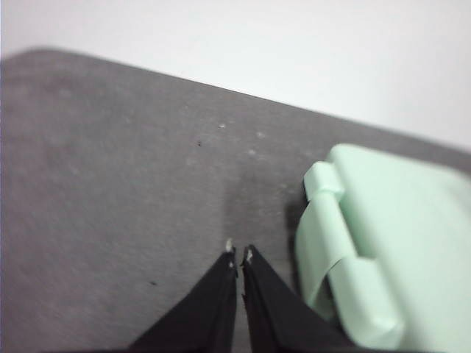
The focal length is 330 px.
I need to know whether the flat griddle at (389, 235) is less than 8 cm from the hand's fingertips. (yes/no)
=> No.
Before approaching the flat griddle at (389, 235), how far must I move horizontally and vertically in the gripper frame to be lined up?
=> Right: 10.1 cm and down: 4.6 cm.
